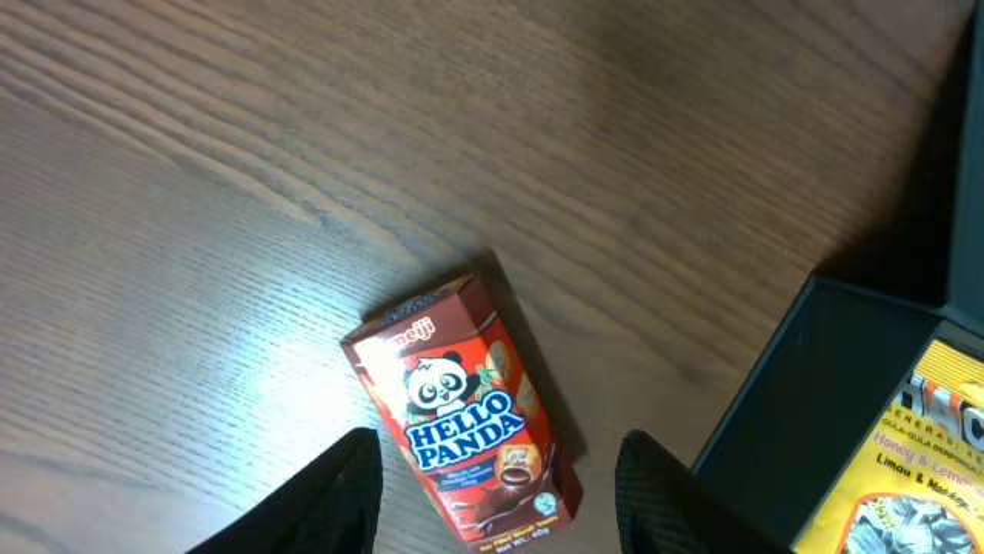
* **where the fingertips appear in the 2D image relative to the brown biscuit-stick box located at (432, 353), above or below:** below
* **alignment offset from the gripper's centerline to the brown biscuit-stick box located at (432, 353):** 3 cm left, then 7 cm down
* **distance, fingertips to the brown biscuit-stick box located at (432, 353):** 15 cm
